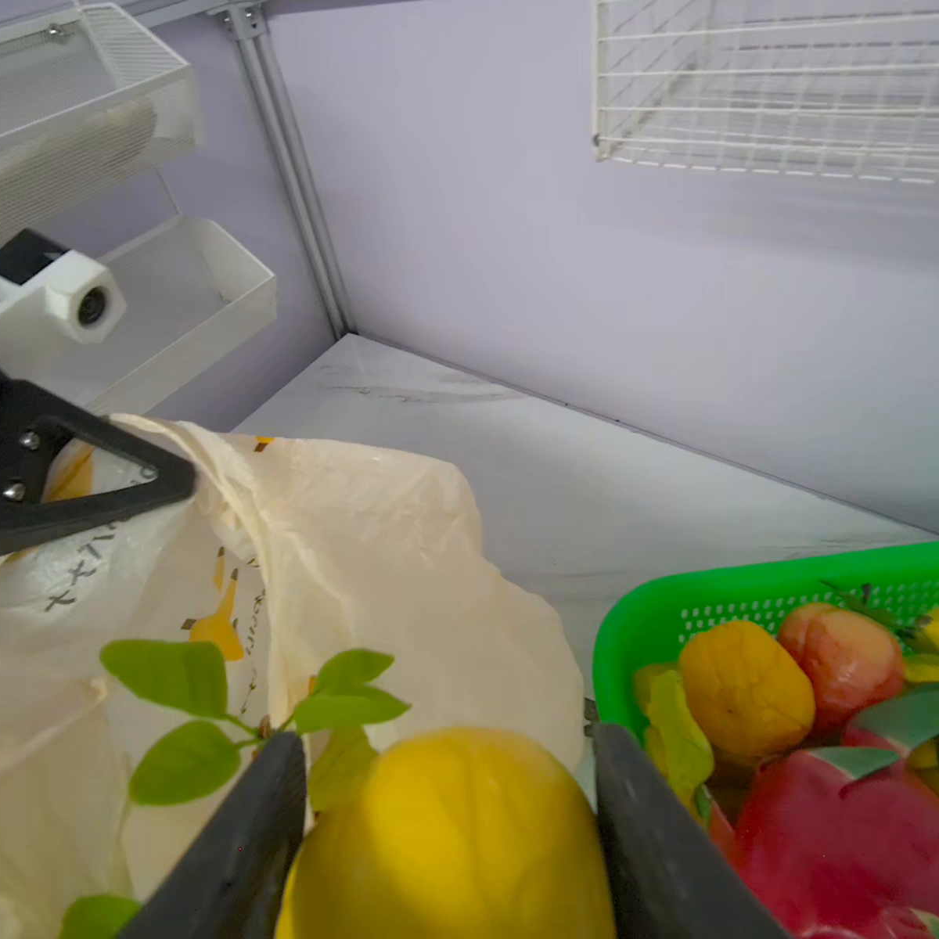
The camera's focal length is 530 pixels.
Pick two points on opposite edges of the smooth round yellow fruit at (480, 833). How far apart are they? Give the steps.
Actual span ≈ 4.2 cm
Opposite edges: (309, 833), (597, 833)
Span in the image = 597 − 309 = 288 px
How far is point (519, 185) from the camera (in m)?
0.499
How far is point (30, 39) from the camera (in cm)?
43.6
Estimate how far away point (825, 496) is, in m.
0.487
